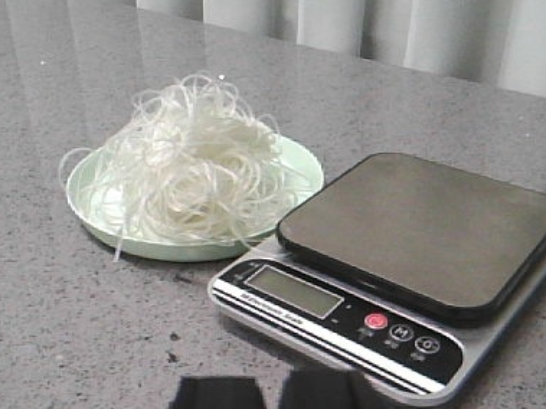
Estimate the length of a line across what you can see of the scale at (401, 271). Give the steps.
Real span ~ 14.2 cm
Opposite edges: (296, 209), (513, 319)
Span in the image = sqrt((513 - 296)**2 + (319 - 209)**2) = 243 px
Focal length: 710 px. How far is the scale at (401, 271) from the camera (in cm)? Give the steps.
Depth = focal length * real span / span in the image = 710 * 14.2 / 243 = 41.5 cm
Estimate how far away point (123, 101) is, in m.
0.671
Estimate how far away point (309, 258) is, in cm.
41.2
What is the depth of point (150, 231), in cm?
44.5
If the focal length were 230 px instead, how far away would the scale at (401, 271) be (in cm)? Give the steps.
Depth = focal length * real span / span in the image = 230 * 14.2 / 243 = 13.4 cm
